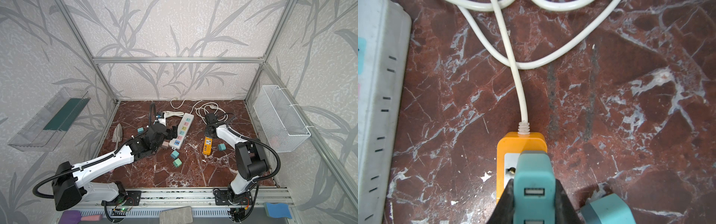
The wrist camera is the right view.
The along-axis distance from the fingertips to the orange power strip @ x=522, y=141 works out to 4 centimeters.
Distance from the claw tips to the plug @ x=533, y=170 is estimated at 2 centimeters.
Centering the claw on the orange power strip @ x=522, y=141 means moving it 1 centimeter to the left and 1 centimeter up.
